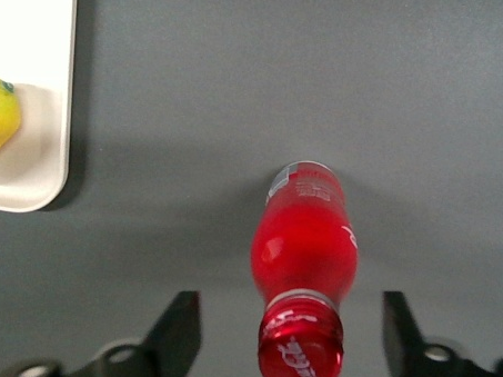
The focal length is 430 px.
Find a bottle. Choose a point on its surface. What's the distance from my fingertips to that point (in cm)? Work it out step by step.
Where the fingertips would meet: pixel (286, 307), depth ≈ 15.5 cm
Bottle: pixel (303, 249), depth ≈ 17.5 cm
Forward = object depth − fingertip depth = 17.5 − 15.5 = 2.0 cm
Right of the fingertips ≈ 0.6 cm
Down from the fingertips ≈ -1.7 cm
Distance = √(forward² + right² + down²) = √(2.0² + 0.6² + (-1.7)²) = 2.7 cm
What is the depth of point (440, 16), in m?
0.288
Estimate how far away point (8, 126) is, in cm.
27.0
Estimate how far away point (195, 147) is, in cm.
30.0
